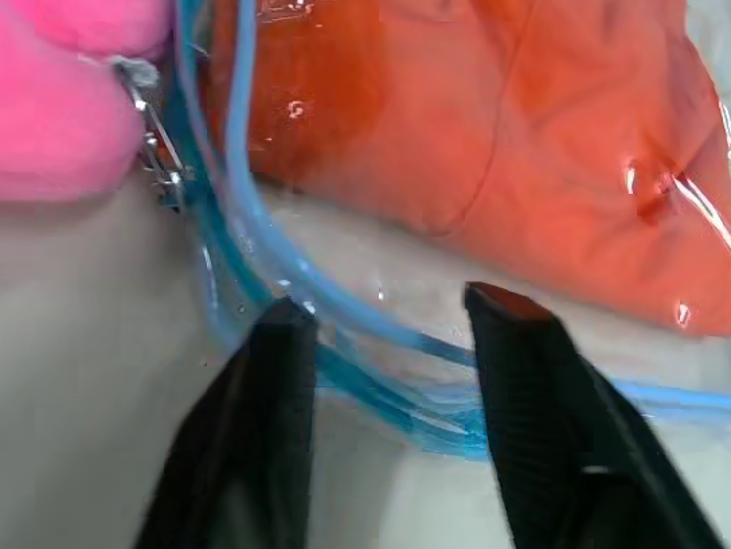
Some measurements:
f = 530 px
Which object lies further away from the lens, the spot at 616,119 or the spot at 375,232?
The spot at 616,119.
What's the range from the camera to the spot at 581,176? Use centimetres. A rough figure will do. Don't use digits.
Thirteen centimetres.
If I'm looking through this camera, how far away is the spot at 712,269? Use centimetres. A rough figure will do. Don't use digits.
Fifteen centimetres.
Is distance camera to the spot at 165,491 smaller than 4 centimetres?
No.
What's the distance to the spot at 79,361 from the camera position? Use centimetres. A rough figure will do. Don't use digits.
Ten centimetres.
